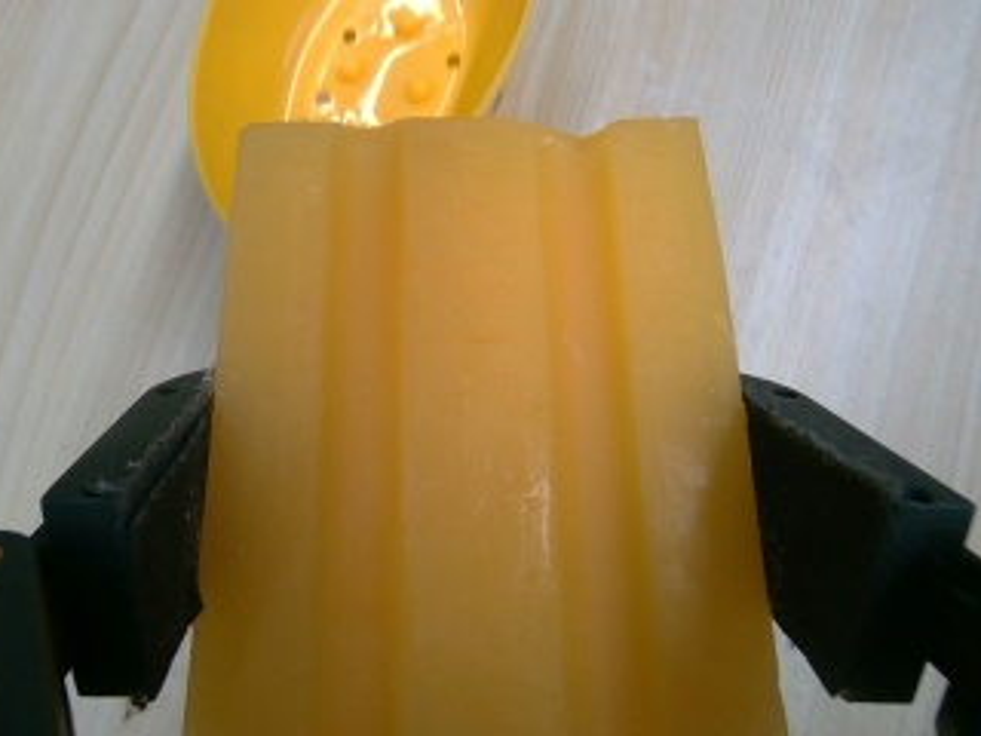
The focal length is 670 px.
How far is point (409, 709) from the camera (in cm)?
7.4
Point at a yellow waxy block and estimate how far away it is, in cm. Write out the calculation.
Position in the image: (482, 547)
Edges: (216, 427), (743, 427)
Span in the image = 743 - 216 = 527 px
Physical span ≈ 6.5 cm
Depth = focal length · physical span / span in the image = 670 · 6.5 / 527 = 8.3 cm
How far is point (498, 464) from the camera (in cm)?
7.9
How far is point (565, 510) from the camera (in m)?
0.078
